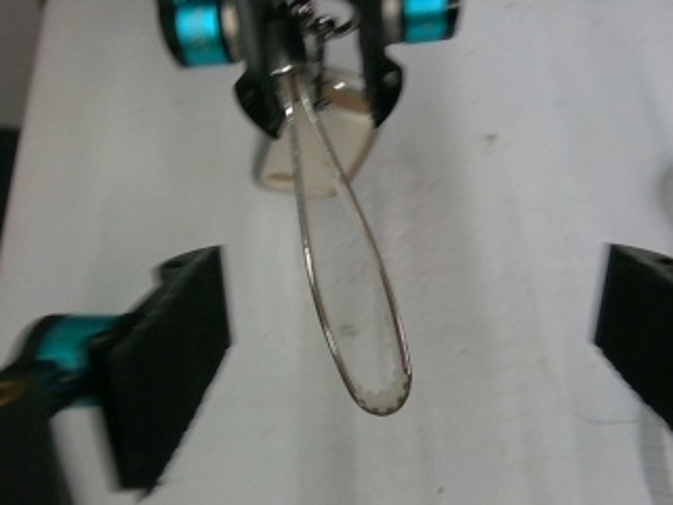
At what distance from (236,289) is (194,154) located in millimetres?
80

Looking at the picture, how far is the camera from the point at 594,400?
0.221 m

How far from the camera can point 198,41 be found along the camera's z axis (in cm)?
11.0

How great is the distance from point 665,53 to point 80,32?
1.266ft

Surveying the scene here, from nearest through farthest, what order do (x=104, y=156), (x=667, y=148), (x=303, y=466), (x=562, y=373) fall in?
(x=303, y=466) → (x=562, y=373) → (x=104, y=156) → (x=667, y=148)

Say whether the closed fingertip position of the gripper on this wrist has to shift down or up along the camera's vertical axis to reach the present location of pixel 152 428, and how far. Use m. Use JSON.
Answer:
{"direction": "down", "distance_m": 0.021}

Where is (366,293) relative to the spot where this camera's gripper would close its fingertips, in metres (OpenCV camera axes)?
(0.000, 0.014, 0.120)

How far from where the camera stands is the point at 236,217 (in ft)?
0.789

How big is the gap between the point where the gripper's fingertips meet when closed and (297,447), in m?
0.127

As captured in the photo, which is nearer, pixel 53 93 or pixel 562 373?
pixel 562 373

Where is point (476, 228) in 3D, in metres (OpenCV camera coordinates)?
(0.078, -0.013, 0.250)

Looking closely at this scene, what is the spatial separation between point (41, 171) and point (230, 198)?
9.6cm

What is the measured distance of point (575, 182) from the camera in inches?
10.47

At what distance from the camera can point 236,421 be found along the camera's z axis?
8.13 inches

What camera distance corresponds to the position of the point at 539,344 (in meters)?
0.230

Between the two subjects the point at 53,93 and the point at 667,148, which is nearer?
the point at 53,93

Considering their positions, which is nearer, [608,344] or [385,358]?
[608,344]

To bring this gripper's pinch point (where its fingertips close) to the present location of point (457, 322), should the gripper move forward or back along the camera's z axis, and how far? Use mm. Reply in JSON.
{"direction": "forward", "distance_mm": 118}

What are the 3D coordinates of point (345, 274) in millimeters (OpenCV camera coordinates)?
(5, 11, 234)

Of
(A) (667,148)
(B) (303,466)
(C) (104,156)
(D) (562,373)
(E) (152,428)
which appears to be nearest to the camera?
(E) (152,428)

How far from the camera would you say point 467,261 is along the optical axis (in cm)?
24.2

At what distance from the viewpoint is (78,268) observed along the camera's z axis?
22.5cm

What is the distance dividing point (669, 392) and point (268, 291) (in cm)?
17.8

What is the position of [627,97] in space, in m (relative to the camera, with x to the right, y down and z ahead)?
(0.195, -0.104, 0.293)

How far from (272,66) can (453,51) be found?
0.740 ft

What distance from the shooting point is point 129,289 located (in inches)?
8.80

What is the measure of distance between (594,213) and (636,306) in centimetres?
20.3
